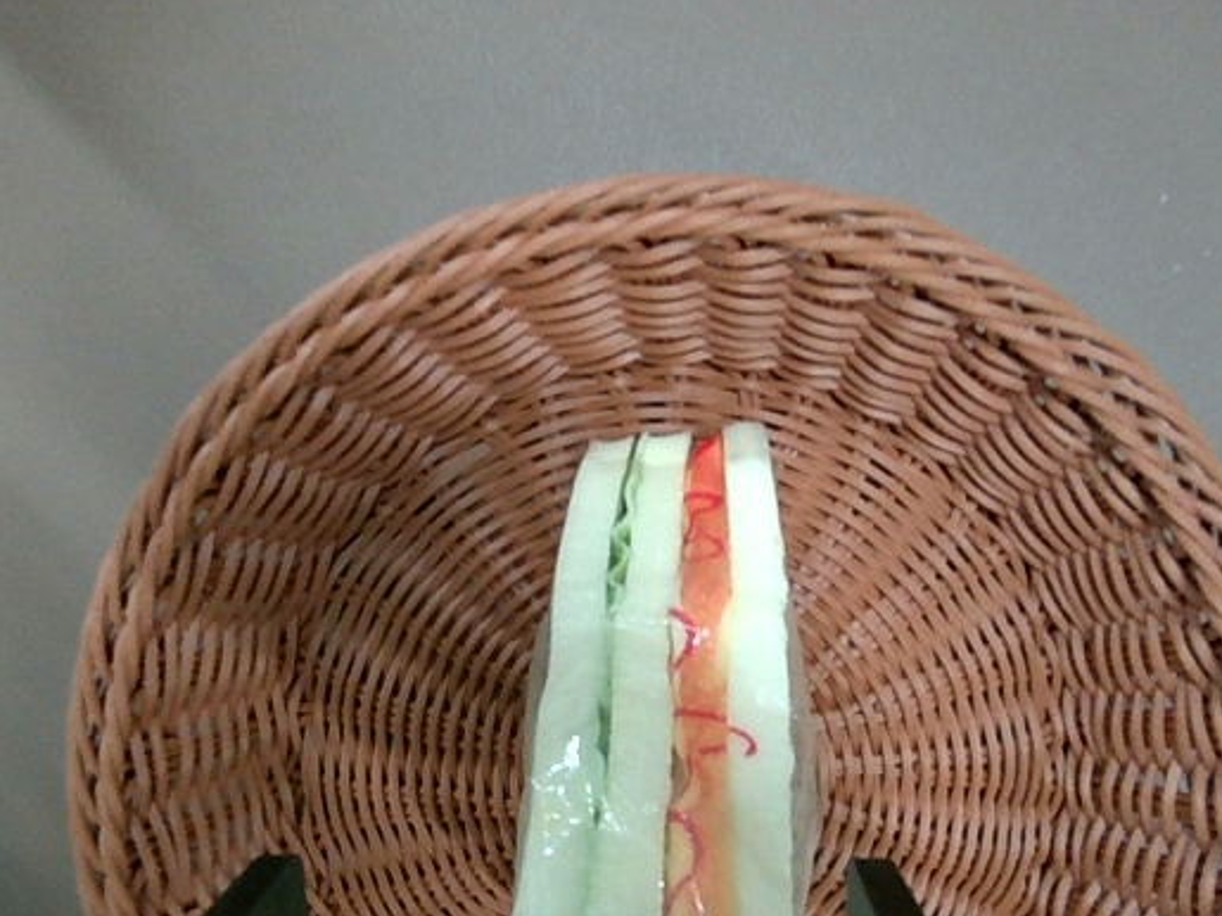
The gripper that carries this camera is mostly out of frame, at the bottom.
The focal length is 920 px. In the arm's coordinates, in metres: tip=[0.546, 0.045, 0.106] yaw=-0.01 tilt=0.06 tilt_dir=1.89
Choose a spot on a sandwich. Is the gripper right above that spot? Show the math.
Sandwich: pixel (658, 779)
Going straight down, the gripper lands at: (583, 871)
Offset right in the image ≈ 0.014 m
Offset up in the image ≈ 0.015 m
Image right, in the arm's axes = (cos(yaw), sin(yaw)) = (cos(-0.01), sin(-0.01)) = (1.000, -0.010)
Image up, in the arm's axes = (-sin(yaw), cos(yaw)) = (0.010, 1.000)
Move = offset right × image right + offset up × image up = 0.014 × (1.000, -0.010) + 0.015 × (0.010, 1.000) = (0.014, 0.015) m
Target = tip + move = (0.546, 0.045) + (0.014, 0.015) = (0.560, 0.060) m
Length of the move = √(0.014² + 0.015²) = 0.021 m
Lined up (within 0.02 m)? 0.021 ≥ 0.02, so no
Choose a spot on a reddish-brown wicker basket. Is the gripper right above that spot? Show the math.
Reddish-brown wicker basket: pixel (1026, 589)
Going straight down, the gripper lands at: (583, 871)
Offset right in the image ≈ 0.114 m
Offset up in the image ≈ 0.038 m
Image right, in the arm's axes = (cos(yaw), sin(yaw)) = (cos(-0.01), sin(-0.01)) = (1.000, -0.010)
Image up, in the arm's axes = (-sin(yaw), cos(yaw)) = (0.010, 1.000)
Move = offset right × image right + offset up × image up = 0.114 × (1.000, -0.010) + 0.038 × (0.010, 1.000) = (0.114, 0.037) m
Target = tip + move = (0.546, 0.045) + (0.114, 0.037) = (0.660, 0.082) m
Length of the move = √(0.114² + 0.037²) = 0.120 m
Lined up (within 0.02 m)? 0.120 ≥ 0.02, so no
